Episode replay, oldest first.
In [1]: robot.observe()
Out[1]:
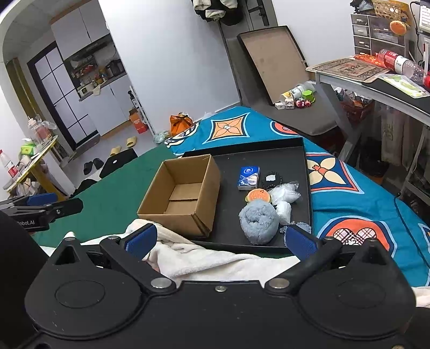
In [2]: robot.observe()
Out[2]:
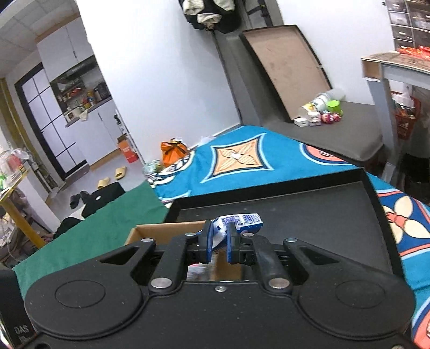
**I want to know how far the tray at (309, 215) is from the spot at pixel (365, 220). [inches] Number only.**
3.9

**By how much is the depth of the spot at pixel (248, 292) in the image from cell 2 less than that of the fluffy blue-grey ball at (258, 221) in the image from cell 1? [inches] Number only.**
12.5

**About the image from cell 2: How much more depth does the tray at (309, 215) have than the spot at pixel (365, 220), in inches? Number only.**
2.2

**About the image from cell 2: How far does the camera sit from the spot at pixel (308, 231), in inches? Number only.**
11.3

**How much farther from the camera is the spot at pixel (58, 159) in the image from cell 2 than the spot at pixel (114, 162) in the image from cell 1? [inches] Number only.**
37.7

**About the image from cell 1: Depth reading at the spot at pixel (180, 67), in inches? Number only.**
58.4

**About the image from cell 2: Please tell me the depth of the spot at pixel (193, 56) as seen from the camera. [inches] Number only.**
51.5

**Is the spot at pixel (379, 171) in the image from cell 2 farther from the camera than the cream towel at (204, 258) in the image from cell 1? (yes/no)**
yes

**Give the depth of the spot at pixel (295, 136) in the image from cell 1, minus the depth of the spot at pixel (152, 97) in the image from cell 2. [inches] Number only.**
-27.8

